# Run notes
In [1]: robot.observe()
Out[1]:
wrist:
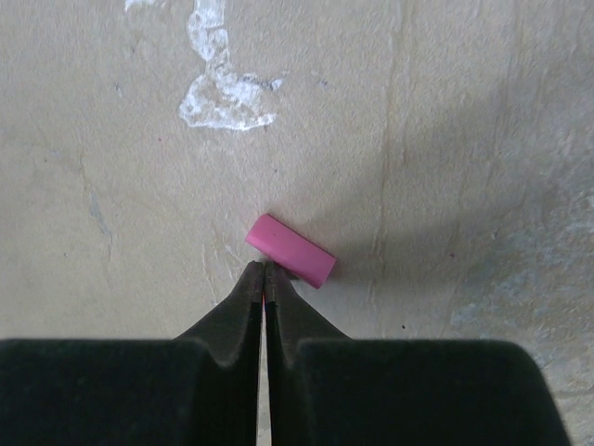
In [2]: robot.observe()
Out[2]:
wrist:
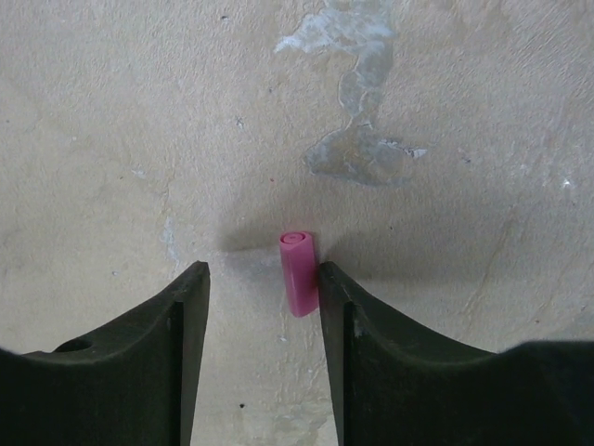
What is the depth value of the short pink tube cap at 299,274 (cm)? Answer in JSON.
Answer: {"answer_cm": 14.8}
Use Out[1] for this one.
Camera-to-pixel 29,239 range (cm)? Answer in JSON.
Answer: {"answer_cm": 18.6}
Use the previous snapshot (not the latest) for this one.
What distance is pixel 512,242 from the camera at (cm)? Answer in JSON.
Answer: {"answer_cm": 12.1}
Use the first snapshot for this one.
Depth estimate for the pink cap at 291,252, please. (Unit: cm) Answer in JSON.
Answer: {"answer_cm": 13.9}
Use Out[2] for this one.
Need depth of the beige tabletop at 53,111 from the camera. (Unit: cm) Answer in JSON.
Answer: {"answer_cm": 14.4}
